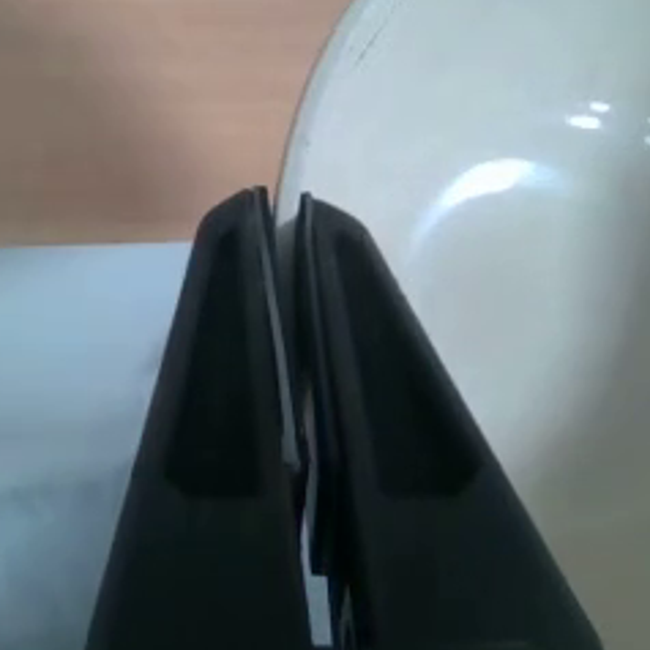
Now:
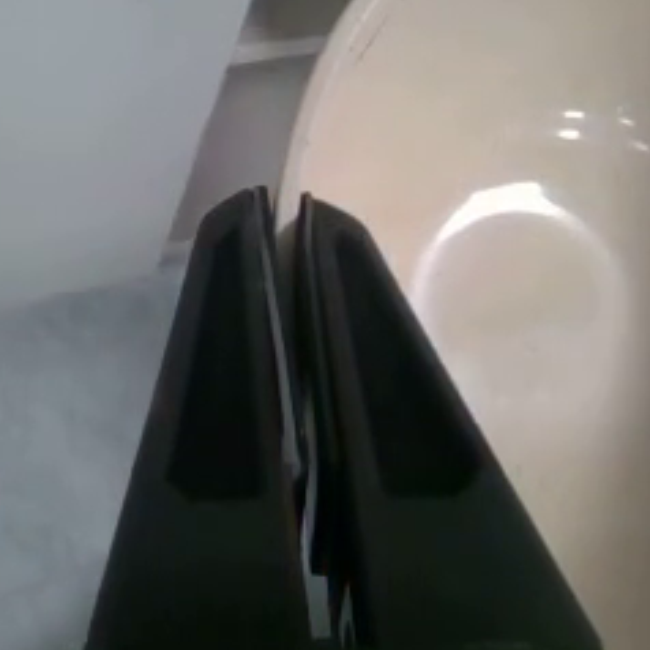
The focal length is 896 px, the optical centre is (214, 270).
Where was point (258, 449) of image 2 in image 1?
on the gripper
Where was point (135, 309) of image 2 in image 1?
[87, 486]
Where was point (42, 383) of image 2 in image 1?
out of view
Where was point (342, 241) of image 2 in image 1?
on the gripper
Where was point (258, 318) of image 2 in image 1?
on the gripper
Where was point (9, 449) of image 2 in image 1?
out of view
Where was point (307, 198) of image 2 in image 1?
on the gripper
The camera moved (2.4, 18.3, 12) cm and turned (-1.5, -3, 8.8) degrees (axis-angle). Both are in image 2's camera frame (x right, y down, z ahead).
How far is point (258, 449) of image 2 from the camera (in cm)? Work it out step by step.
Match in image 1: it moves with the camera, so can't triangulate
Depth by eye ≈ 8.1 cm
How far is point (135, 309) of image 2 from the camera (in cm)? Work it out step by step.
Match in image 1: (87, 486)
Lens distortion: small
Corrected for the turn = (87, 486) rotated by (1.5, 3, -8.8) degrees = (167, 473)
Shift in y = 473 - 309 = 164 px
Pixels from centre = 473 - 270 = 203 px
Depth = (focal length · move down - pixels from centre · move ahead) / shift = (896 · 18.3 - 203 · 12) / 164 = (16396.8 - 2436) / 164 = 13960.8 / 164 = 85.1 cm
